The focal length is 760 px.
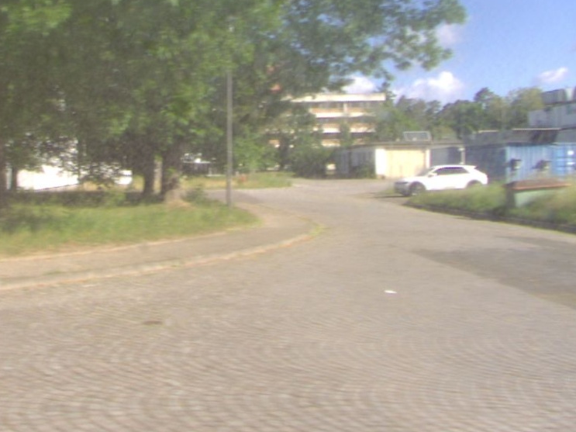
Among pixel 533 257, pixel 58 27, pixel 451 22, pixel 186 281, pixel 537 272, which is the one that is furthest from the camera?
pixel 451 22

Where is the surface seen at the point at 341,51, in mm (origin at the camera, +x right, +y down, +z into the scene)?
(1767, -5554, 27486)

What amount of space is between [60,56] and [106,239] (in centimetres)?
418

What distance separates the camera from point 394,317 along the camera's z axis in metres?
8.35

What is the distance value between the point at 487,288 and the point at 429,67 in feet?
51.4

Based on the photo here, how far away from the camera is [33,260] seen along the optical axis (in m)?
12.0

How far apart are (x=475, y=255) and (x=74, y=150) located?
15.8m

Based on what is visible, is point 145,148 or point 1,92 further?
point 145,148

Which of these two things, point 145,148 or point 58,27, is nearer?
point 58,27

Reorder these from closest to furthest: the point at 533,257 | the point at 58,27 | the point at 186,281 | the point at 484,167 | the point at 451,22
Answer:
the point at 58,27
the point at 186,281
the point at 533,257
the point at 451,22
the point at 484,167

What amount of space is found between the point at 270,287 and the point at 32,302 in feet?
10.4

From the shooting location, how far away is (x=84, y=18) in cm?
1119

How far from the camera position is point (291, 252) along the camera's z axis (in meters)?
15.4

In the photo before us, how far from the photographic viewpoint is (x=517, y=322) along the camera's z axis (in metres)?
8.35

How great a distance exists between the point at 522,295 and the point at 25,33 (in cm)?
695

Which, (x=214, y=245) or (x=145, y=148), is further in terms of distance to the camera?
(x=145, y=148)

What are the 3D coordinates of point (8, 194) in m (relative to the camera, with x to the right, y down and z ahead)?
(-5.49, -0.39, 14.29)

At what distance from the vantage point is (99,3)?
960cm

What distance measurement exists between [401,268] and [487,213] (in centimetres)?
1562

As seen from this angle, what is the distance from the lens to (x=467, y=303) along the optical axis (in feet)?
30.4

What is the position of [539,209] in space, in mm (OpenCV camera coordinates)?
(7269, -257, 24991)

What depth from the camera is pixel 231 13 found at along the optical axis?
13.1m

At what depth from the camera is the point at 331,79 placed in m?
27.5
